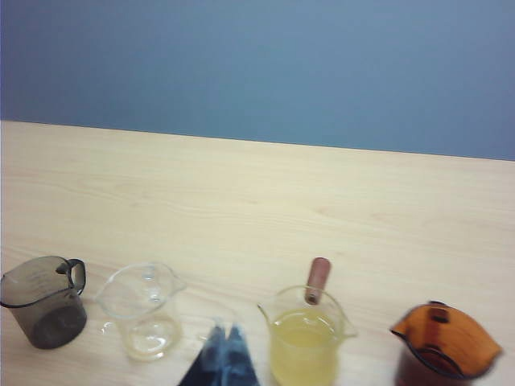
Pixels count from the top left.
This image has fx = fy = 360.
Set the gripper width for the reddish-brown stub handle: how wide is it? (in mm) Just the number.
17
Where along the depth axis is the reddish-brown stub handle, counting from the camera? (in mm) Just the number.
324
